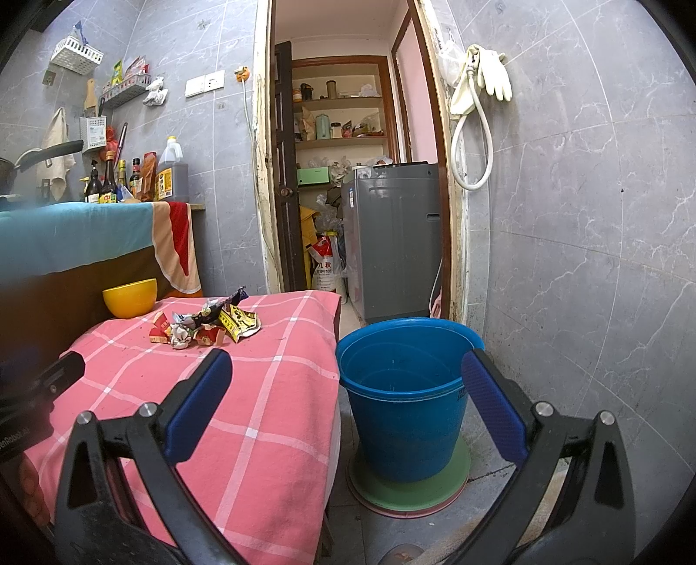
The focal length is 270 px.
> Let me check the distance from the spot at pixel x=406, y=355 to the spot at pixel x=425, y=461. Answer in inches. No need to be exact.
I'd say 9 in.
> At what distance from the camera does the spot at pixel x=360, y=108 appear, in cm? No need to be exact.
It's 198 cm away.
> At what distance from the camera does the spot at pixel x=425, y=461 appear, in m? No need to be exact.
The spot at pixel x=425, y=461 sits about 0.38 m away.
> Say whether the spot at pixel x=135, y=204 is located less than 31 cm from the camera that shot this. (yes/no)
No
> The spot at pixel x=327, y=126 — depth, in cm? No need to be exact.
Maybe 194 cm.
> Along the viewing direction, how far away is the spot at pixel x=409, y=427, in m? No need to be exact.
I'd say 0.33 m.
